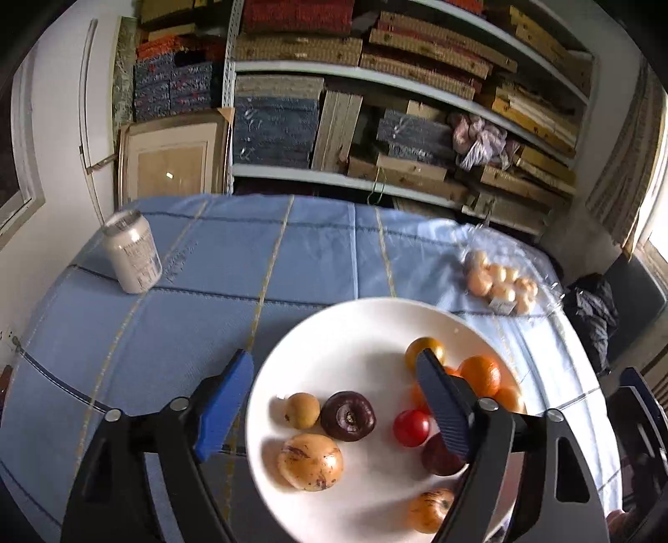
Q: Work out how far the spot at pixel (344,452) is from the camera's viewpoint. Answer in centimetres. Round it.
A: 17 centimetres.
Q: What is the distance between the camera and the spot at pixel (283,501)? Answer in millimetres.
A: 120 millimetres.
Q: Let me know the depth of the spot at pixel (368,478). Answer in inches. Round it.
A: 6 inches.
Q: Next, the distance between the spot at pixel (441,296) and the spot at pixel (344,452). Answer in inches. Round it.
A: 9 inches.
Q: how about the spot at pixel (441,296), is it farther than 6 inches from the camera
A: Yep.
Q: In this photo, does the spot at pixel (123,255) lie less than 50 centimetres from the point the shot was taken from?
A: Yep.
